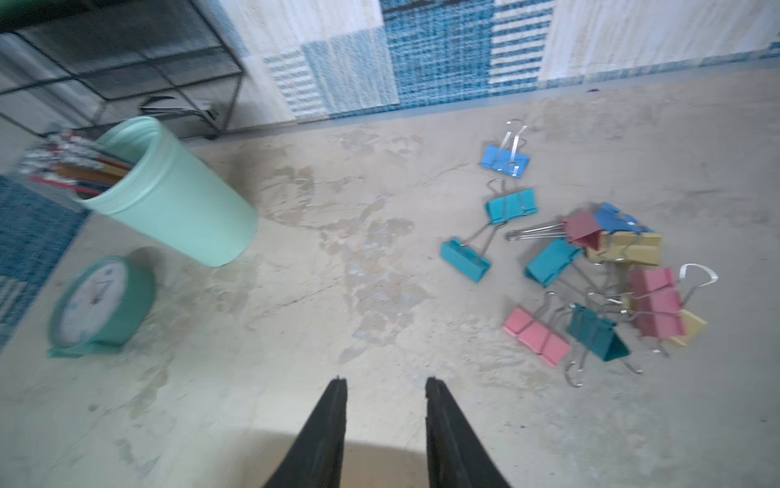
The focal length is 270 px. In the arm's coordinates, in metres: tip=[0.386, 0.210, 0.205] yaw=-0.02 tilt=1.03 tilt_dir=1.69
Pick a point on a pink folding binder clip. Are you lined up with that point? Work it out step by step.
Pink folding binder clip: pixel (524, 326)
Going straight down, the gripper lands at: (433, 414)
Offset right in the picture ≈ 0.091 m
Offset up in the picture ≈ 0.066 m
Picture right, in the arm's axes = (cos(yaw), sin(yaw)) = (cos(-0.02), sin(-0.02)) = (1.000, -0.020)
Picture up, in the arm's axes = (-sin(yaw), cos(yaw)) = (0.020, 1.000)
Move = offset right * picture right + offset up * picture up = 0.091 * (1.000, -0.020) + 0.066 * (0.020, 1.000) = (0.092, 0.064) m
Goal = tip + move = (0.386, 0.210) + (0.092, 0.064) = (0.478, 0.274) m
Distance to move = sqrt(0.092^2 + 0.064^2) = 0.112 m
Lined up (within 0.02 m)? 0.112 >= 0.02, so no
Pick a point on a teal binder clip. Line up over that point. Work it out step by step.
Teal binder clip: pixel (510, 205)
Going straight down, the gripper lands at: (433, 414)
Offset right in the picture ≈ 0.104 m
Offset up in the picture ≈ 0.189 m
Picture right, in the arm's axes = (cos(yaw), sin(yaw)) = (cos(-0.02), sin(-0.02)) = (1.000, -0.020)
Picture up, in the arm's axes = (-sin(yaw), cos(yaw)) = (0.020, 1.000)
Move = offset right * picture right + offset up * picture up = 0.104 * (1.000, -0.020) + 0.189 * (0.020, 1.000) = (0.108, 0.187) m
Goal = tip + move = (0.386, 0.210) + (0.108, 0.187) = (0.494, 0.397) m
Distance to move = sqrt(0.108^2 + 0.187^2) = 0.216 m
Lined up before moving (within 0.02 m)? 0.216 >= 0.02, so no
